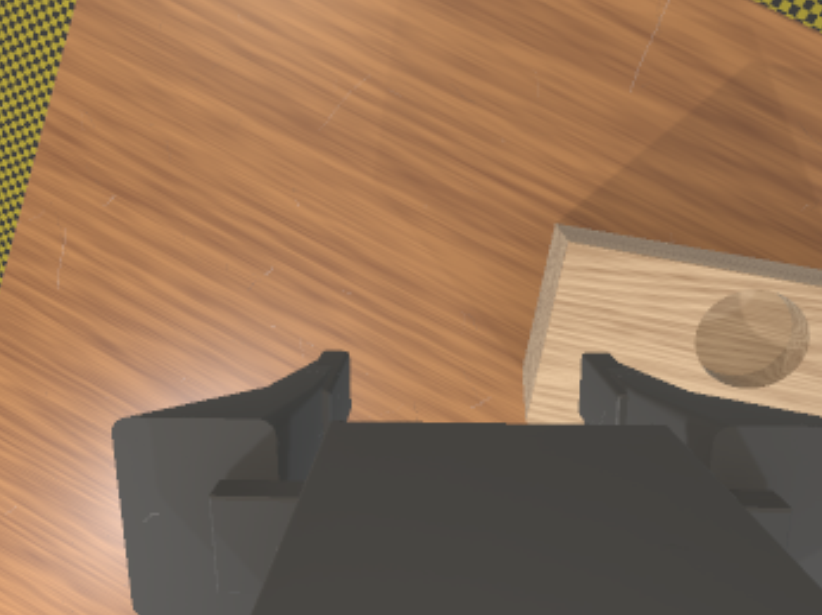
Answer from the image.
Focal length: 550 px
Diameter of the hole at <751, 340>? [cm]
4.2 cm

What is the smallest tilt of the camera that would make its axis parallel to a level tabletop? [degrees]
72°

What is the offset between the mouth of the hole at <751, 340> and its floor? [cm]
1.5 cm

